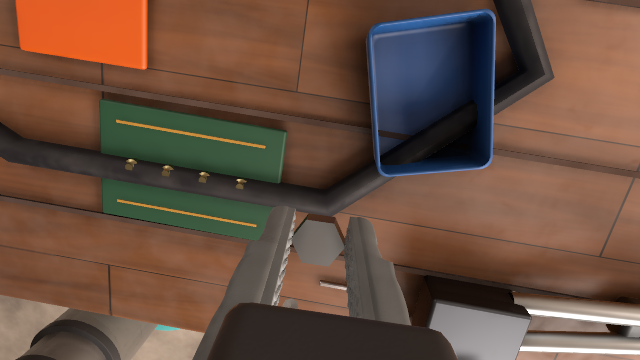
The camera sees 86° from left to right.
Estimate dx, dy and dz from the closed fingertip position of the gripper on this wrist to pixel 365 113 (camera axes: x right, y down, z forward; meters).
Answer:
(0.046, -0.090, 0.182)

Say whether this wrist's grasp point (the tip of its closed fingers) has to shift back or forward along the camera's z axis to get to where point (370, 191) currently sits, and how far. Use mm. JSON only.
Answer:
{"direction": "forward", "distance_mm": 188}

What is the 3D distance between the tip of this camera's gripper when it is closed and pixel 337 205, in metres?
0.19

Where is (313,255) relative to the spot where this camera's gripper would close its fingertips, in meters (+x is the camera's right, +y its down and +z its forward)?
(-0.003, 0.013, -0.001)

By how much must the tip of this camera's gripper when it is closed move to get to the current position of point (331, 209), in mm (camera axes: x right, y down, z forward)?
(12, 8, 194)

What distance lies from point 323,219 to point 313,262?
2.2 centimetres

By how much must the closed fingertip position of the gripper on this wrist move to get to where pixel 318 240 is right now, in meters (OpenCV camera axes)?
(-0.001, 0.006, -0.003)

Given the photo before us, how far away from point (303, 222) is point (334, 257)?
2.2 cm

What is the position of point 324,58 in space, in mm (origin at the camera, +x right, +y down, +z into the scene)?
(4, -118, 338)

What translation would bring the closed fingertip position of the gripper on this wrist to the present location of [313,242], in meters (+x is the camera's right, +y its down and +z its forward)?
(-0.003, 0.007, -0.003)

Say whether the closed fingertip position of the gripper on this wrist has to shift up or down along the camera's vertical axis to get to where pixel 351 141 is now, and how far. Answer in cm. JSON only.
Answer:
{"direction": "up", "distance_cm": 6.3}

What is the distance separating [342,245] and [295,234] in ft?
0.07

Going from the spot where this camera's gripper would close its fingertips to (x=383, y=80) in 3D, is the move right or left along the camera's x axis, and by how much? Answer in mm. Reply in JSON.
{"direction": "right", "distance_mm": 61}

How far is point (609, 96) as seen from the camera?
326 mm

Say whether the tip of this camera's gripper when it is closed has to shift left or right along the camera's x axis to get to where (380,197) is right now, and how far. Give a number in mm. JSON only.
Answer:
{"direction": "right", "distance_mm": 65}

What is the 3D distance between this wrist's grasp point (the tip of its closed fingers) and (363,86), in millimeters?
214

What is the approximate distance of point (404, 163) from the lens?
340 millimetres

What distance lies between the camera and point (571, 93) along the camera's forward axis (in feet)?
1.08

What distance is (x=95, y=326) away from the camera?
61.0 centimetres

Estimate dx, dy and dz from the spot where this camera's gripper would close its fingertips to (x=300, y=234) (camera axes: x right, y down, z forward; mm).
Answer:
(-9, 3, -3)
